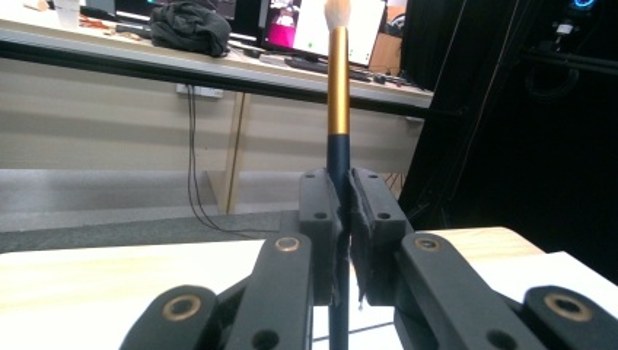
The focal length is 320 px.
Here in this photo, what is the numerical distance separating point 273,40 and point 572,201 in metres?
1.45

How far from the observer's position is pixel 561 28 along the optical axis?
3.881ft

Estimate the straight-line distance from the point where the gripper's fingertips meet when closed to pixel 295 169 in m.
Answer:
1.55

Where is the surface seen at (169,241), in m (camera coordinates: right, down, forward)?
(-0.596, 0.284, 1.340)

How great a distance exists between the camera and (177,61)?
1006mm

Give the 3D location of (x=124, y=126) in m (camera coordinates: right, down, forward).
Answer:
(-0.702, -0.184, 1.191)

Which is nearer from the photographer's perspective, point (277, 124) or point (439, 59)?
point (277, 124)

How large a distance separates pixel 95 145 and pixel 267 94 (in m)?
0.72

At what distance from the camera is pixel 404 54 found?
2.17 meters

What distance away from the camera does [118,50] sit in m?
1.01

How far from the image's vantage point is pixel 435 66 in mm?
1939

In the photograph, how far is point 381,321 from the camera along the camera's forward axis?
315mm

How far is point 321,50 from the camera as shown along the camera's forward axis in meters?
1.70

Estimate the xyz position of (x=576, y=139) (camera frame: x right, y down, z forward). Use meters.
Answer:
(0.964, -0.128, 1.132)

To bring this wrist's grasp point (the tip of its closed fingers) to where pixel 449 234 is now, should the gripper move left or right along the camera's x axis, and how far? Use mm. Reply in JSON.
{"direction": "right", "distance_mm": 239}

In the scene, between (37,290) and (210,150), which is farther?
(210,150)

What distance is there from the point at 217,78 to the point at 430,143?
0.94 meters

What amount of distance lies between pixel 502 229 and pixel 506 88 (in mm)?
951

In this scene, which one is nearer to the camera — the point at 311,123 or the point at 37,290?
the point at 37,290

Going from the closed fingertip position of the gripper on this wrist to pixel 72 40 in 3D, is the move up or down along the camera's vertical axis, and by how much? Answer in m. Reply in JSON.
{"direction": "up", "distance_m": 0.427}

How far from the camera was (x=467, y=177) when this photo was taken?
1.49 m

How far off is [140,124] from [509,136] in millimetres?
1525

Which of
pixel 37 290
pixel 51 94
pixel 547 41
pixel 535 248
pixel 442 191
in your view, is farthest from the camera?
pixel 442 191

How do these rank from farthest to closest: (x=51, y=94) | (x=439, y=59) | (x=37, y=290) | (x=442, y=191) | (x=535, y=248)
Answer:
(x=439, y=59)
(x=442, y=191)
(x=51, y=94)
(x=535, y=248)
(x=37, y=290)

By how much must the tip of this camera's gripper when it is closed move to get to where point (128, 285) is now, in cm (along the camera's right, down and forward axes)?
(-18.8, 10.2, 19.7)

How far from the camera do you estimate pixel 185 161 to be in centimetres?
135.9

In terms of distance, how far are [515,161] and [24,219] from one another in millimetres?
2030
